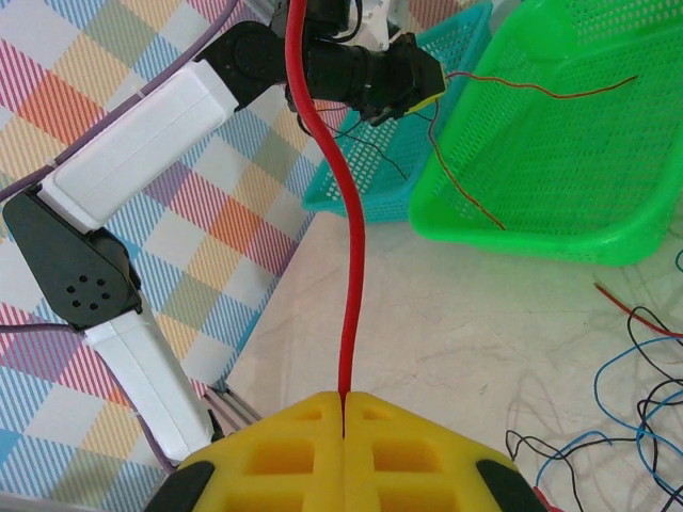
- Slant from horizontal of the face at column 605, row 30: 72°
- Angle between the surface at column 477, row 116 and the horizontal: 83°
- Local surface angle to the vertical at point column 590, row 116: 90°
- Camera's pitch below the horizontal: 31°
